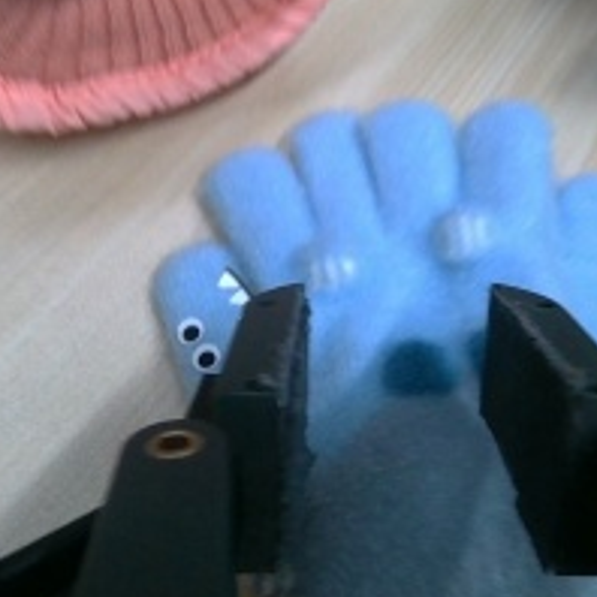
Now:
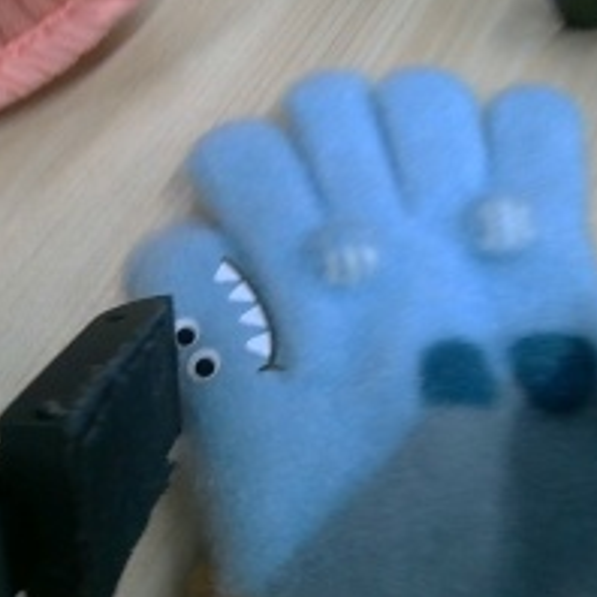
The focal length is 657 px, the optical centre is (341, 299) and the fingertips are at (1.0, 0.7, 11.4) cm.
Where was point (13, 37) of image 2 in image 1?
[196, 50]
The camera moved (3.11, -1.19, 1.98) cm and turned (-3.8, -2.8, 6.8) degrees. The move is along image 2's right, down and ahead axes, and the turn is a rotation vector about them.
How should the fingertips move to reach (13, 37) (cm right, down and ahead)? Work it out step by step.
Match in image 1: (196, 50)
Lens distortion: small
Without the rotation = (196, 50) rotated by (3.8, 2.8, -6.8) degrees = (194, 19)
Parallax in x = 194 - 13 = 181 px
Pixels from centre = 194 - 341 = -147 px
Depth = (focal length * move right - pixels from centre * move ahead) / parallax = (657 * 3.11 - (-147) * 1.98) / 181 = (2043.27 - (-291.06)) / 181 = 2334.33 / 181 = 12.9 cm
Right of the camera = (x - centre x) * depth / focal length = (13 - 341) * 12.9 / 657 = -6.4 cm
Down from the camera = (y - centre y) * depth / focal length = (37 - 299) * 12.9 / 657 = -5.1 cm
From the fingertips = (right, down, depth) - fingertips = (-6.4, -5.1, 12.9) - (1.0, 0.7, 11.4) = (-7.4, -5.8, 1.5) cm
Is that point where the fingertips would close? no
